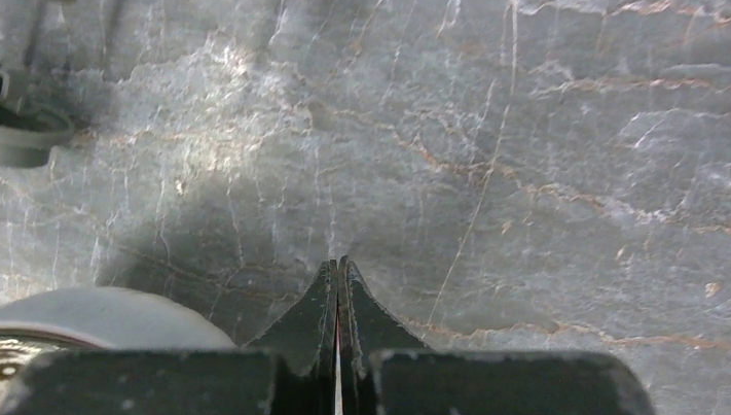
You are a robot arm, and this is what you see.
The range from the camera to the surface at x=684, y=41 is 0.138 m.
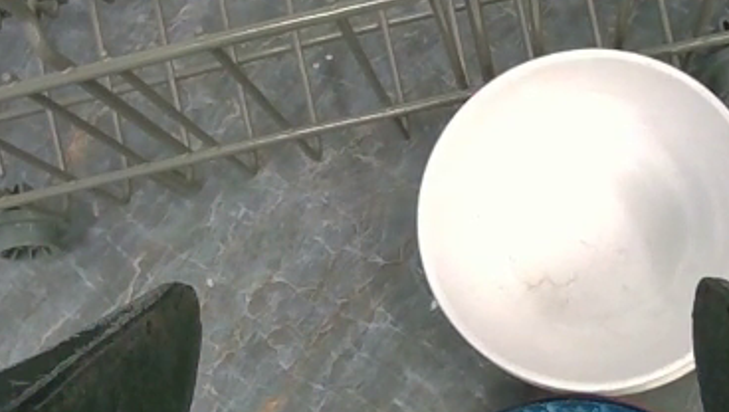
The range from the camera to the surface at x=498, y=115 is 0.291 m.
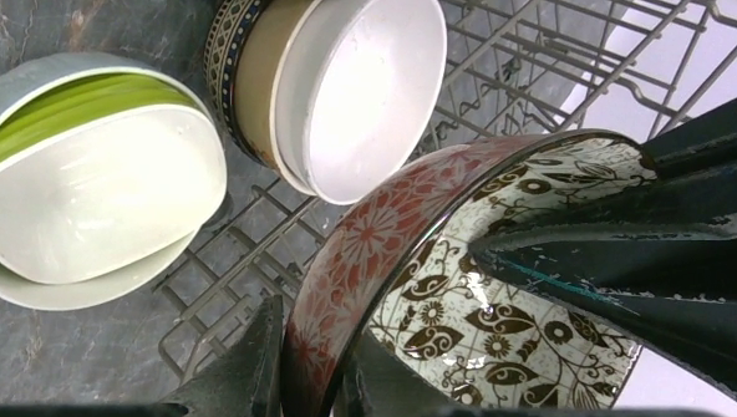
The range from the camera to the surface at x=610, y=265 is 0.150 m.
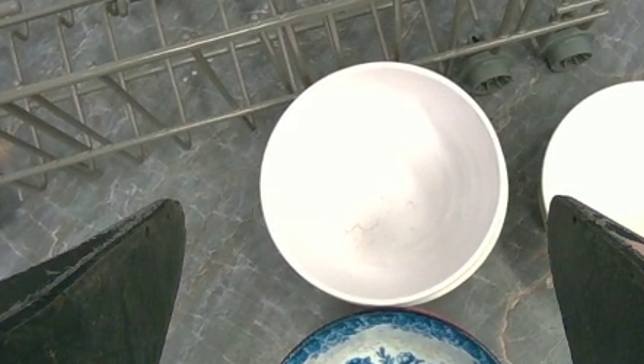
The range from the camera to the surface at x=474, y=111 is 0.283 m.
